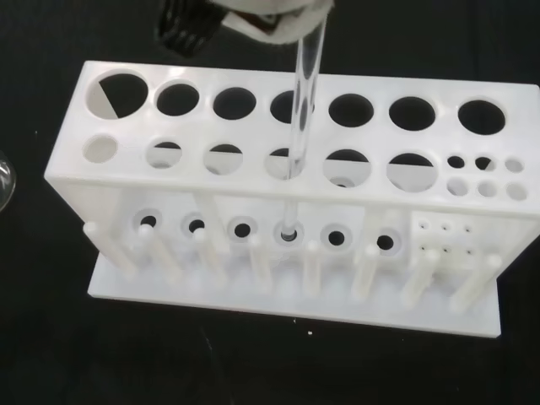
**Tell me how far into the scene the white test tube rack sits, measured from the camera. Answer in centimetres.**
21.9 cm

